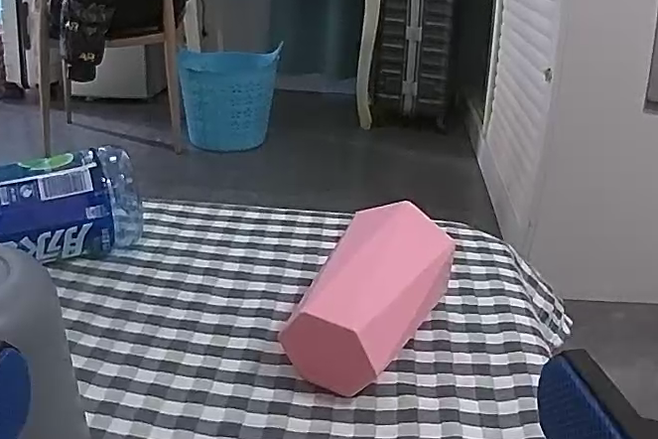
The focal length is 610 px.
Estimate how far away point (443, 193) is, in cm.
179.9
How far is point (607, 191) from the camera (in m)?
1.134
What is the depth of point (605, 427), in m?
0.078
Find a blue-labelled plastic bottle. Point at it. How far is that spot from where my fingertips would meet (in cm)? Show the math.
Where the fingertips would meet: at (293, 340), depth ≈ 12.9 cm
Blue-labelled plastic bottle: at (64, 206), depth ≈ 36.8 cm
Ahead = object depth − fingertip depth = 36.8 − 12.9 = 23.9 cm
Right of the fingertips ≈ -14.2 cm
Down from the fingertips ≈ -1.5 cm
Distance = √(ahead² + right² + down²) = √(23.9² + (-14.2)² + (-1.5)²) = 27.8 cm
